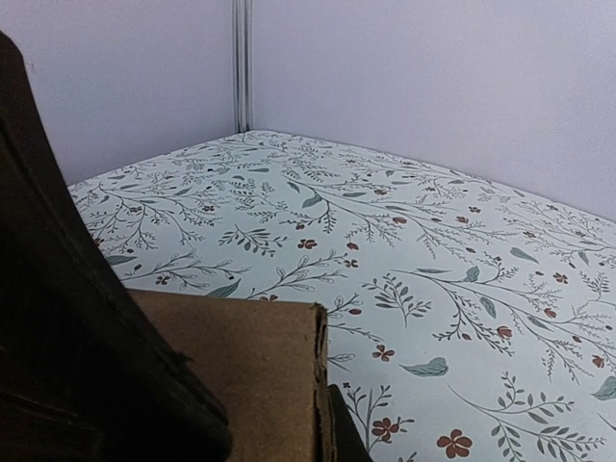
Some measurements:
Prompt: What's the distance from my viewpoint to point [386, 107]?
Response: Its depth is about 529 millimetres.

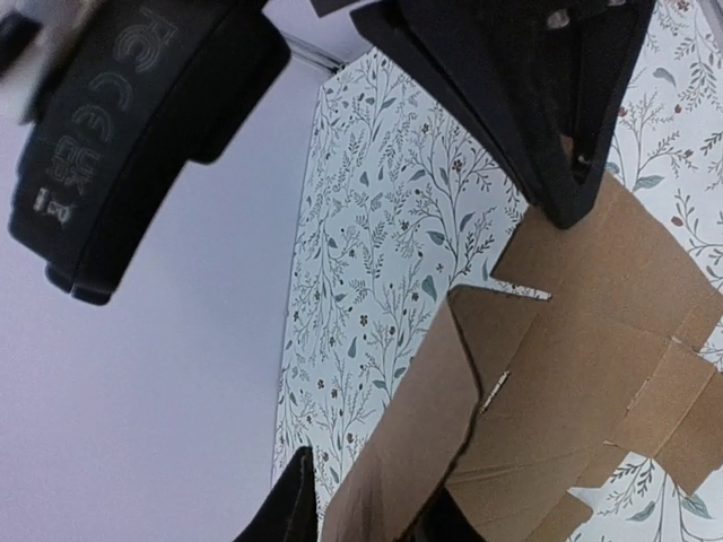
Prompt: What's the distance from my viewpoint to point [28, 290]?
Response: Its depth is about 451 millimetres.

